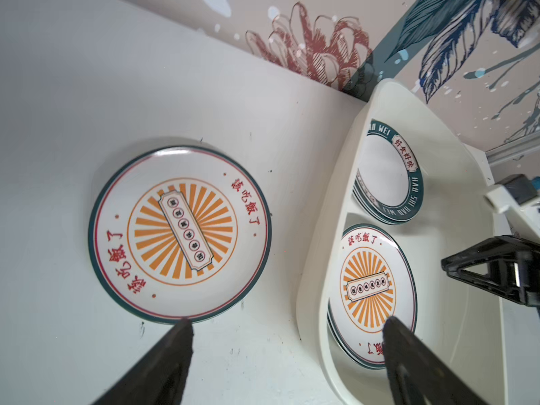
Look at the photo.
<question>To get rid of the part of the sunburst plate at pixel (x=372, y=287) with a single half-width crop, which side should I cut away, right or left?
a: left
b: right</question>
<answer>b: right</answer>
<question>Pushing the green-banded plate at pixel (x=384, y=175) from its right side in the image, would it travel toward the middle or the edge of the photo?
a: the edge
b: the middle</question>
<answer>b: the middle</answer>
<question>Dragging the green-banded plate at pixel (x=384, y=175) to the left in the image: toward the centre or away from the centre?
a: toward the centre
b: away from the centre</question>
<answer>a: toward the centre</answer>
